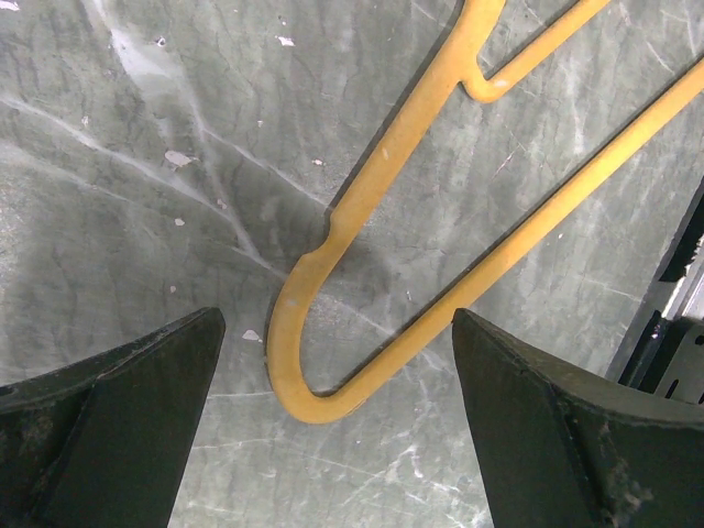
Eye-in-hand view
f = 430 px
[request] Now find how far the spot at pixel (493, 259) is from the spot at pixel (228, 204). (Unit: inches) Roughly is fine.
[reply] 5
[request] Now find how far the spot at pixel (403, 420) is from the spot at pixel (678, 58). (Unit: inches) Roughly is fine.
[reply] 8
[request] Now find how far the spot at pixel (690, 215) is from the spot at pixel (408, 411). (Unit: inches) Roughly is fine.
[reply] 7
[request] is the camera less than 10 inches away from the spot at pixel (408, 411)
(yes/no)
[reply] yes
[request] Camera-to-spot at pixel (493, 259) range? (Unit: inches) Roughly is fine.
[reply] 7
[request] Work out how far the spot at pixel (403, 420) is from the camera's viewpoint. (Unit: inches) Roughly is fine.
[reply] 8
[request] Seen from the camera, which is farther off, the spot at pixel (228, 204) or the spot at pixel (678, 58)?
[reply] spot at pixel (678, 58)
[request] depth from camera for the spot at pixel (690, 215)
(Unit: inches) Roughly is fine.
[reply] 9
